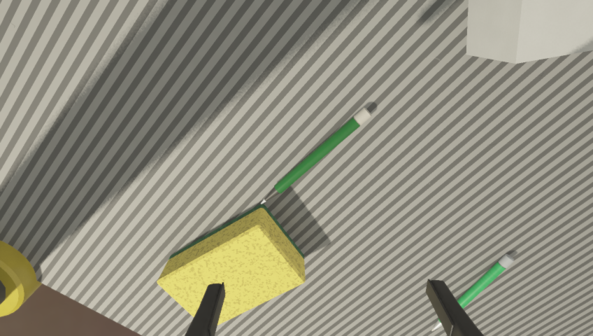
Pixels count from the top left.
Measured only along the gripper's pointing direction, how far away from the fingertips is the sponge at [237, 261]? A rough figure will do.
12 centimetres
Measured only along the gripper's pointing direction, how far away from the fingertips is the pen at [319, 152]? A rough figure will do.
15 centimetres
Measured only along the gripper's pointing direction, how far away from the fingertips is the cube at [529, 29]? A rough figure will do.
10 centimetres
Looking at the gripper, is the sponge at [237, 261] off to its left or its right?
left
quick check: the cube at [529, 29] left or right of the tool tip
right
